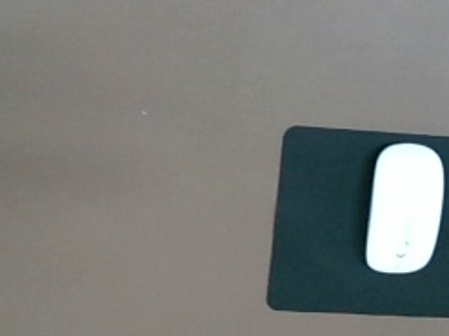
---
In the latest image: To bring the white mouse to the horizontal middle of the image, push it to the left.
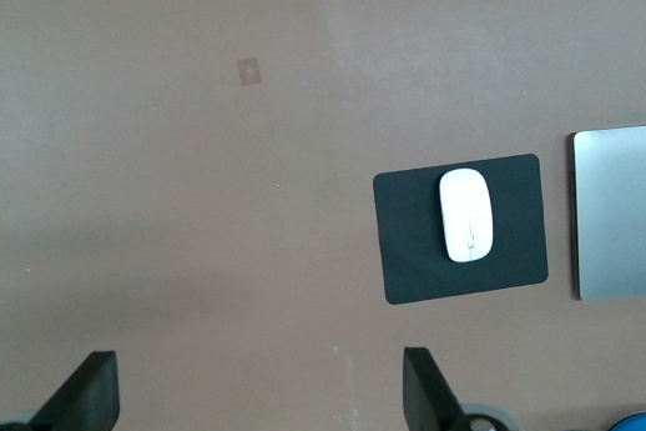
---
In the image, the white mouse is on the right.
